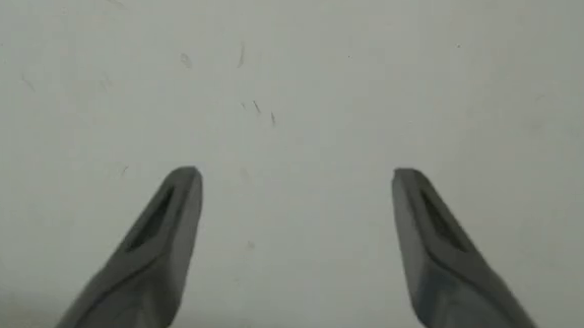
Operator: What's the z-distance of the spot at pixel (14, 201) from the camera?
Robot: I'd say 24.5 inches.
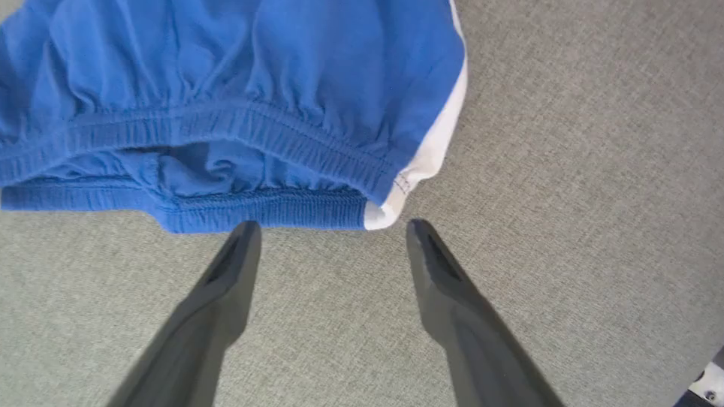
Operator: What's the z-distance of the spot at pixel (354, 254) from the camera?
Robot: I'd say 7.0 inches.
